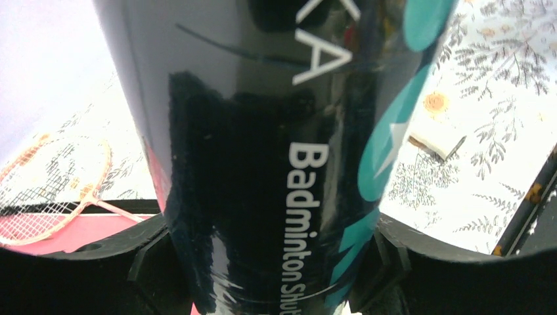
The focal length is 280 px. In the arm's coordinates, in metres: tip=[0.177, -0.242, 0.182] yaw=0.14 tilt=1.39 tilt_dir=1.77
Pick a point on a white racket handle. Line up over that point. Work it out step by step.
White racket handle: at (101, 203)
Going straight down, the gripper lands at: (325, 255)
Gap right in the picture ≈ -0.314 m
Gap up in the picture ≈ 0.085 m
Picture right, in the arm's axes = (cos(yaw), sin(yaw)) = (cos(0.14), sin(0.14)) = (0.990, 0.140)
Picture up, in the arm's axes = (-sin(yaw), cos(yaw)) = (-0.140, 0.990)
Move = gap right × picture right + gap up × picture up = -0.314 × (0.990, 0.140) + 0.085 × (-0.140, 0.990) = (-0.323, 0.040) m
New position = tip + move = (0.177, -0.242) + (-0.323, 0.040) = (-0.146, -0.202) m
Distance to move = √((-0.323)² + 0.040²) = 0.325 m
Lined up before the move (within 0.02 m)? 0.325 ≥ 0.02, so no
